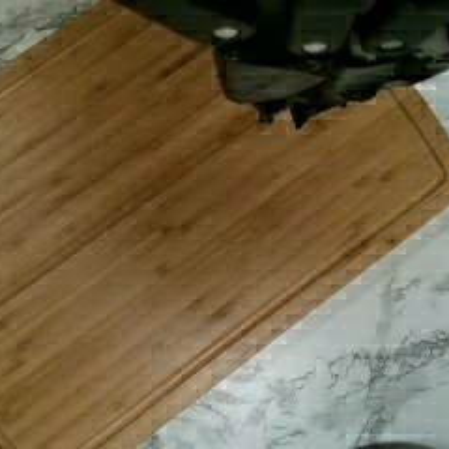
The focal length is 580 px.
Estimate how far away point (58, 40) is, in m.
0.466
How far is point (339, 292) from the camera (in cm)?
42.9
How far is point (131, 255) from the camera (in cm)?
42.6
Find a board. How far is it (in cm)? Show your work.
Position in the image: (133, 260)
Edges: (36, 45), (250, 354)
Apparent size = sqrt((250 - 36)**2 + (354 - 45)**2) = 376 px
Physical size ~ 29.4 cm
Depth = focal length * physical size / apparent size = 580 * 29.4 / 376 = 45.4 cm
